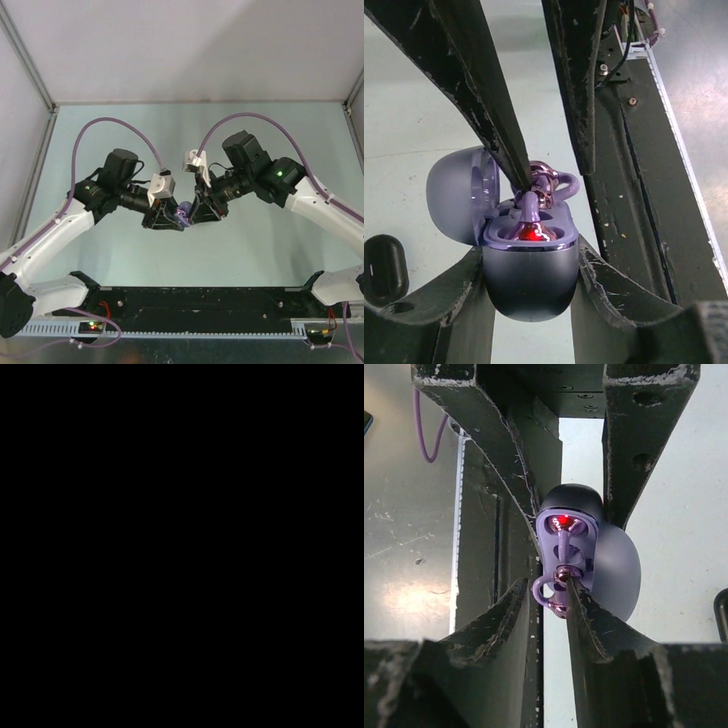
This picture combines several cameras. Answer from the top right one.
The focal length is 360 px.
> Test item: indicate whether the closed black case at <383, 269> is located left or right of the gripper.
left
> Please find the distance between the lid at <453, 193> and the gripper's fingertips. [m]
0.063
> How far forward until the jaws are level with the black base rail at <637, 165>? [m]
0.211
> how far do I still have to push forward to be even with the closed black case at <383, 269>
[m]
0.072
